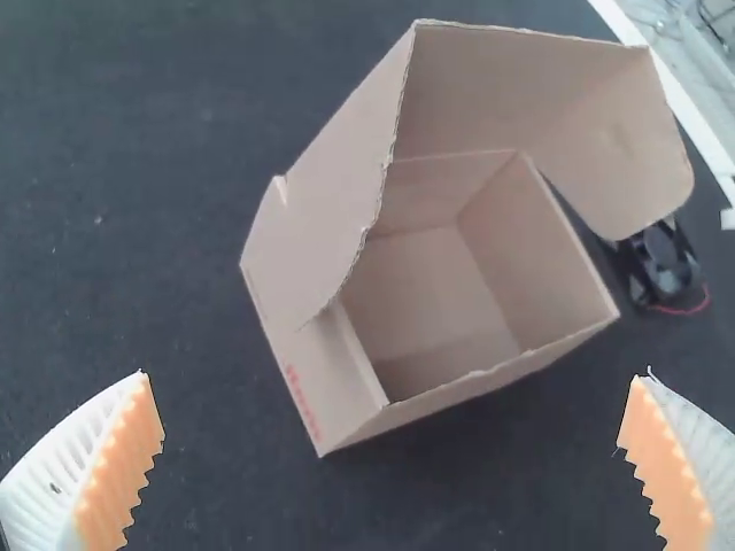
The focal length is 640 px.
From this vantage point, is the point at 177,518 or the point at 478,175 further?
the point at 478,175

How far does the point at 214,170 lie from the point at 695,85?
377.7 centimetres

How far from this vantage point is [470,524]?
1.169ft

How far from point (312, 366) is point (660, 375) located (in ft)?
1.06

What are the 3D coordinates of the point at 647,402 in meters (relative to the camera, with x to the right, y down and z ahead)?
(0.050, 0.023, 0.116)

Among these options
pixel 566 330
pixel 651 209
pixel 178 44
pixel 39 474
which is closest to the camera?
pixel 39 474

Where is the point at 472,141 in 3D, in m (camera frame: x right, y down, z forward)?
(0.044, -0.083, 0.354)

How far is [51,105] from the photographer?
36.8 cm

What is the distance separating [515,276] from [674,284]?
212 mm

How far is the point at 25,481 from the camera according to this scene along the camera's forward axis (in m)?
0.09

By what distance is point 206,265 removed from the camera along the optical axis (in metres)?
0.37

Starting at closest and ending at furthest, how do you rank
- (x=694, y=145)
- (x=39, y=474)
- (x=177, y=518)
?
1. (x=39, y=474)
2. (x=177, y=518)
3. (x=694, y=145)

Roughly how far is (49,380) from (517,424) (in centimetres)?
29.4

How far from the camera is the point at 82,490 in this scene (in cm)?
8.9

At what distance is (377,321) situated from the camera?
0.40 m

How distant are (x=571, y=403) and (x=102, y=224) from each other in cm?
33.9

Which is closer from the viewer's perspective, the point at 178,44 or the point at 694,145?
the point at 178,44

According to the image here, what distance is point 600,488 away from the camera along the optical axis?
0.41 meters

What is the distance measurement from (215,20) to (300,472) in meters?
0.37

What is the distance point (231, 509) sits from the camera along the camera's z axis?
303 millimetres

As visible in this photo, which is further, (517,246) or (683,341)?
(683,341)

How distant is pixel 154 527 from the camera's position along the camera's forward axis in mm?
279

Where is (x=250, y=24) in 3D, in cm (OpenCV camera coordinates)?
(-12.5, -22.6, 49.0)
